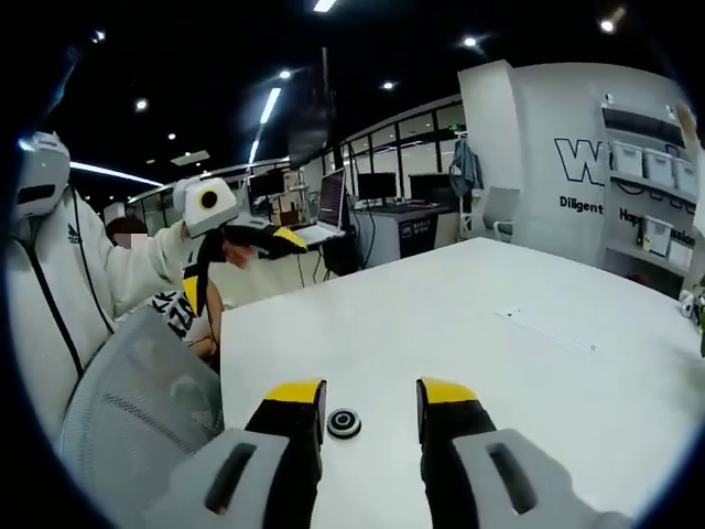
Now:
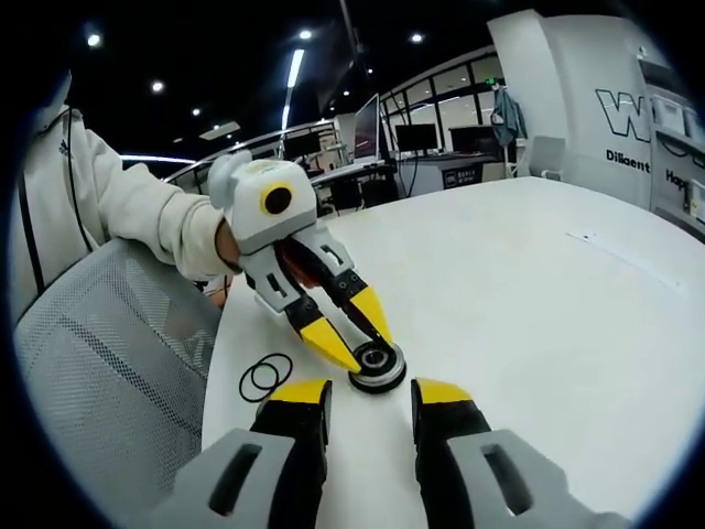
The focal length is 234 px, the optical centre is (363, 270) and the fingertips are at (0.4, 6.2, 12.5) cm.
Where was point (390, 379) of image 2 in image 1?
[352, 431]
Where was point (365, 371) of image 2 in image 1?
[338, 428]
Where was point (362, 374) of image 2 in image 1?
[337, 429]
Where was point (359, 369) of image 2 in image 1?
[335, 427]
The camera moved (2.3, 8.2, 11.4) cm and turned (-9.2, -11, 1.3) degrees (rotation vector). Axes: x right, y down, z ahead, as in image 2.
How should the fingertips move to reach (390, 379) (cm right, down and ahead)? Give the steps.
Same point in image 1: (352, 431)
Lens distortion: too large to triangulate
Depth by eye ~ 14.8 cm
Right of the camera ~ 1.9 cm
Down from the camera ~ 7.5 cm
Offset = (right, down, depth) - fingertips = (1.9, 7.5, 14.8) - (0.4, 6.2, 12.5) = (1.5, 1.3, 2.3) cm
Would closing now pinch that exact spot? no
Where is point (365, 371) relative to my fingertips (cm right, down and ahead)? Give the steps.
Same point in image 1: (338, 428)
Lens distortion: too large to triangulate
Depth by eye ~ 15.4 cm
Right of the camera ~ 0.1 cm
Down from the camera ~ 7.1 cm
Offset = (right, down, depth) - fingertips = (0.1, 7.1, 15.4) - (0.4, 6.2, 12.5) = (-0.3, 0.9, 2.9) cm
Would closing now pinch that exact spot? no
